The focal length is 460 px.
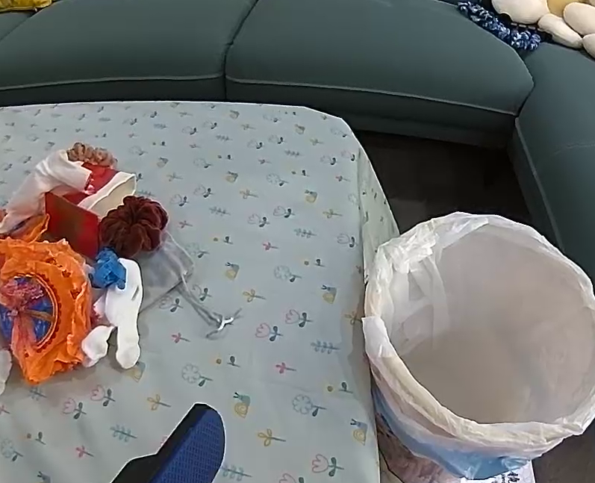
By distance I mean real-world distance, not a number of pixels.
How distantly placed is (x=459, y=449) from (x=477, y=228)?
24.1 centimetres

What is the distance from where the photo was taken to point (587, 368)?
39.3 cm

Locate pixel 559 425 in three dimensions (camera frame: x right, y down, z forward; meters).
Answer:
(0.214, 0.155, 0.320)

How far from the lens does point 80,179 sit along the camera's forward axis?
44.2cm

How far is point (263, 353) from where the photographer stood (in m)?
0.401

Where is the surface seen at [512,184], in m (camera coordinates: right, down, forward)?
(0.645, -0.185, 1.298)

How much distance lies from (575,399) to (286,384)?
0.280m

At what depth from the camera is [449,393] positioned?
0.563 metres

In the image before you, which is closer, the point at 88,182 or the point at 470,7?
the point at 88,182

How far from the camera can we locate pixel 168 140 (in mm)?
605

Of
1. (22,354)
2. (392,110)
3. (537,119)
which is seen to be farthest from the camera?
(392,110)

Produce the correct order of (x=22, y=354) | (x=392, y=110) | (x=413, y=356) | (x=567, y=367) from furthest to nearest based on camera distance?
1. (x=392, y=110)
2. (x=413, y=356)
3. (x=567, y=367)
4. (x=22, y=354)

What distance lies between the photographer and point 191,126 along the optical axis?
628mm

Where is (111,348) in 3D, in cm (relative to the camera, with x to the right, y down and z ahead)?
(-17.5, 9.2, 39.5)

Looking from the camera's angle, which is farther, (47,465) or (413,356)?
(413,356)

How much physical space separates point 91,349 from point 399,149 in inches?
46.12

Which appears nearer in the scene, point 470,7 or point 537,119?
point 537,119

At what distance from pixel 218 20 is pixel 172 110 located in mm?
515

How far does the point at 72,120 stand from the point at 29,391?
43.3cm

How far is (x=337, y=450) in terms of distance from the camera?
1.120 feet

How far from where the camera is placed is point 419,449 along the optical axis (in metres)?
0.349

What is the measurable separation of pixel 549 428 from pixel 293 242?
1.020ft

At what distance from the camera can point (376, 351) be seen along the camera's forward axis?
1.210 feet
